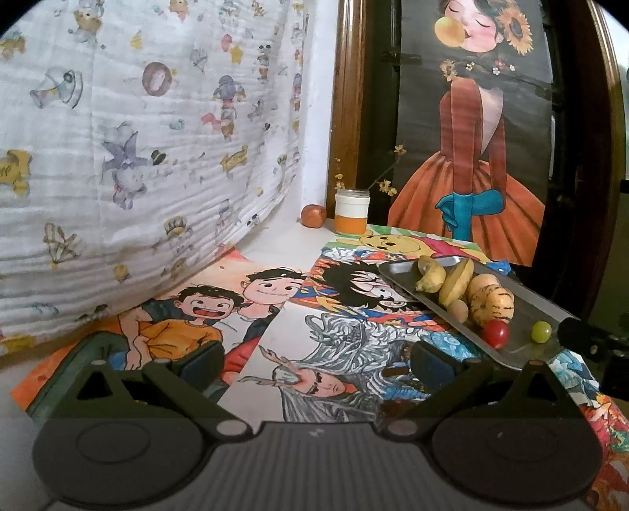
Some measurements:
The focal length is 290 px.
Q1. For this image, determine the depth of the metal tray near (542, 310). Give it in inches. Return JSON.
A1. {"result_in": 12.9}

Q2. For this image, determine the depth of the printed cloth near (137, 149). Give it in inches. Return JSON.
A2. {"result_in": 7.8}

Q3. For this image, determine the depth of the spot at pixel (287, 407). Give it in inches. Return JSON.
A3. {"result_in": 7.0}

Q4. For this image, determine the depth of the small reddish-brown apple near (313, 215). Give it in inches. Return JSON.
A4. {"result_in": 28.1}

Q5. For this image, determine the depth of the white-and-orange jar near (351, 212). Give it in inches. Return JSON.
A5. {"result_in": 26.1}

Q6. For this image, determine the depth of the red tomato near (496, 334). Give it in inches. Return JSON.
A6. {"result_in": 9.9}

